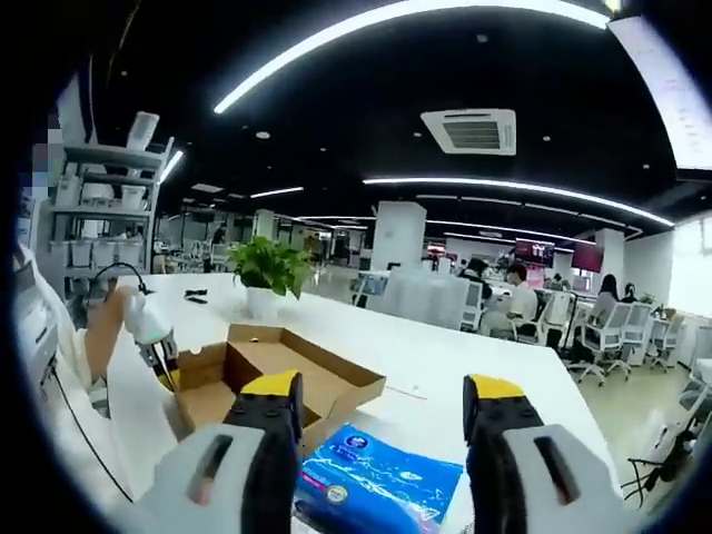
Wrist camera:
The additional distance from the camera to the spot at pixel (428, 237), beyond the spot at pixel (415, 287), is 429 cm.
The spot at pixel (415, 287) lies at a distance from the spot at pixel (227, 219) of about 555 cm.
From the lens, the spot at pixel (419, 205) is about 545 cm away.
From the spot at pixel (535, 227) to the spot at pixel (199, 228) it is 824 cm.
